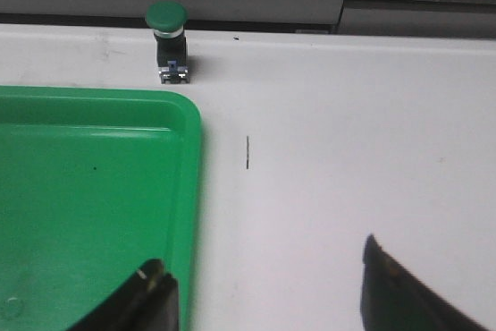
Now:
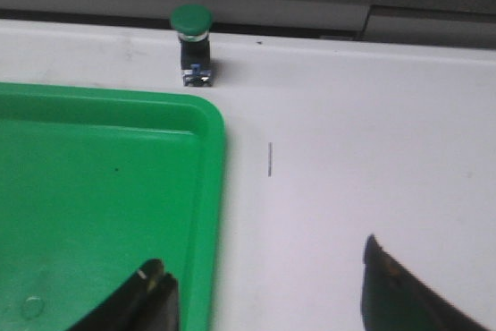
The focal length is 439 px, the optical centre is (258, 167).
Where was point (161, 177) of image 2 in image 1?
[140, 174]
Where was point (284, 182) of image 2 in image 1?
[263, 175]
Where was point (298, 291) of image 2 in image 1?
[278, 281]
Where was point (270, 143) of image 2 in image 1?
[247, 136]
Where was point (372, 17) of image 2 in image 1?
[346, 10]
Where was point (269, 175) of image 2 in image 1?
[247, 168]
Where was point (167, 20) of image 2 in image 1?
[143, 18]
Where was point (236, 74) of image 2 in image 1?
[213, 70]
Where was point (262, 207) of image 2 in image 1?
[241, 200]
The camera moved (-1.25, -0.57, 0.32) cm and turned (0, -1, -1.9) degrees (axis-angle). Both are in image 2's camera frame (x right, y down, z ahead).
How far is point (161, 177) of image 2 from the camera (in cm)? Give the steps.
Match in image 1: (140, 174)
Lens distortion: small
Corrected for the turn = (140, 174) rotated by (0, 1, 1.9) degrees = (148, 170)
Shift in x = 148 − 161 = -13 px
Pixels from centre = 148 − 258 = -110 px
Depth = (focal length × move right − pixels from centre × move ahead) / shift = (439 × (-1.25) − (-110) × 0.32) / (-13) = (-548.75 − (-35.2)) / (-13) = -513.55 / (-13) = 39.5 cm
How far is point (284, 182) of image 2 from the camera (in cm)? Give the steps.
Match in image 1: (263, 175)
Lens distortion: small
Corrected for the turn = (263, 175) rotated by (0, 1, 1.9) degrees = (270, 175)
Shift in x = 270 − 284 = -14 px
Pixels from centre = 270 − 258 = 12 px
Depth = (focal length × move right − pixels from centre × move ahead) / shift = (439 × (-1.25) − 12 × 0.32) / (-14) = (-548.75 − 3.84) / (-14) = -552.59 / (-14) = 39.5 cm
